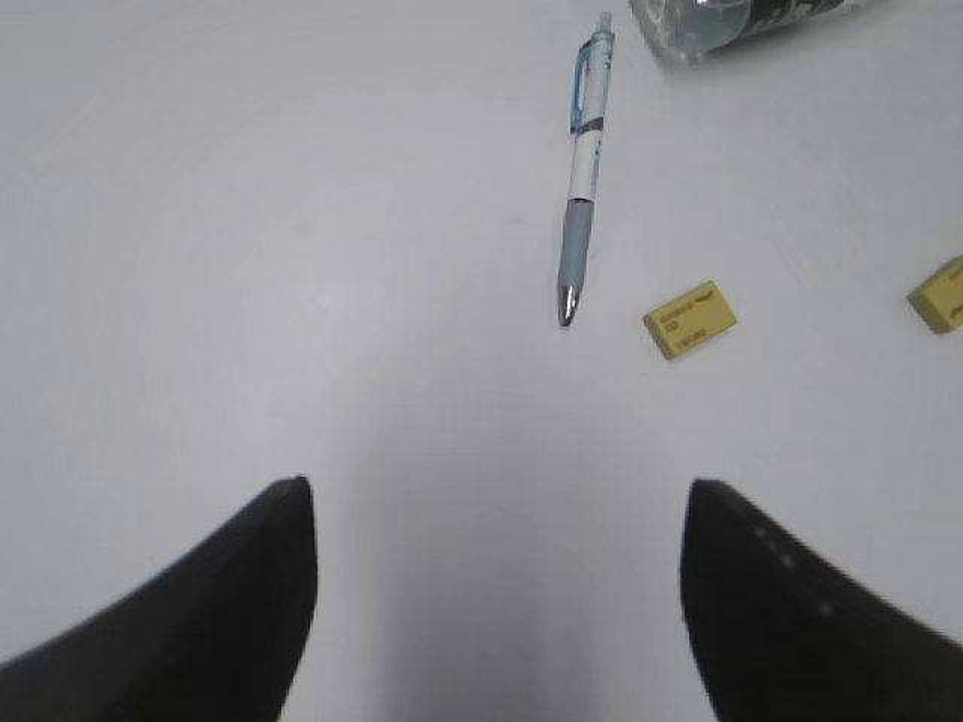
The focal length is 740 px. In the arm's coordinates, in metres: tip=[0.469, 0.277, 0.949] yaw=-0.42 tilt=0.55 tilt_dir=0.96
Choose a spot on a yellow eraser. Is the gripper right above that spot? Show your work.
Yellow eraser: pixel (691, 316)
Spot straight below the gripper: (438, 489)
Error right in the image ≈ 0.102 m
Error up in the image ≈ 0.070 m
Image right, in the arm's axes = (cos(yaw), sin(yaw)) = (cos(-0.42), sin(-0.42)) = (0.913, -0.408)
Image up, in the arm's axes = (-sin(yaw), cos(yaw)) = (0.408, 0.913)
Move = error right × image right + error up × image up = 0.102 × (0.913, -0.408) + 0.070 × (0.408, 0.913) = (0.122, 0.022) m
Goal = tip + move = (0.469, 0.277) + (0.122, 0.022) = (0.591, 0.299) m
Distance to move = √(0.122² + 0.022²) = 0.124 m
Lined up (within 0.02 m)? 0.124 ≥ 0.02, so no
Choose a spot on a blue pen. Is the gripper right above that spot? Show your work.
Blue pen: pixel (583, 158)
Spot straight below the gripper: (438, 489)
Error right in the image ≈ 0.060 m
Error up in the image ≈ 0.138 m
Image right, in the arm's axes = (cos(yaw), sin(yaw)) = (cos(-0.42), sin(-0.42)) = (0.913, -0.408)
Image up, in the arm's axes = (-sin(yaw), cos(yaw)) = (0.408, 0.913)
Move = error right × image right + error up × image up = 0.060 × (0.913, -0.408) + 0.138 × (0.408, 0.913) = (0.111, 0.102) m
Goal = tip + move = (0.469, 0.277) + (0.111, 0.102) = (0.580, 0.379) m
Distance to move = √(0.111² + 0.102²) = 0.151 m
Lined up (within 0.02 m)? 0.151 ≥ 0.02, so no
